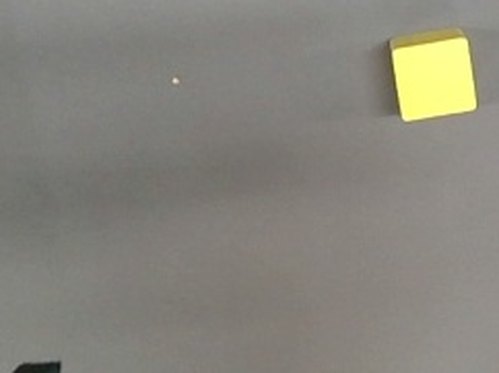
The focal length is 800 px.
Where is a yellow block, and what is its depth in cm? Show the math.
Position in the image: (431, 60)
Opposite edges: (428, 34), (440, 115)
Apparent size = sqrt((440 - 428)^2 + (115 - 34)^2) = 82 px
Physical size: about 5.4 cm
Depth = focal length * physical size / apparent size = 800 * 5.4 / 82 = 52.7 cm
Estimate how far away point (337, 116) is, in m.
0.58
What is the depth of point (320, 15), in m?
0.56
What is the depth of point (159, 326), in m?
0.62
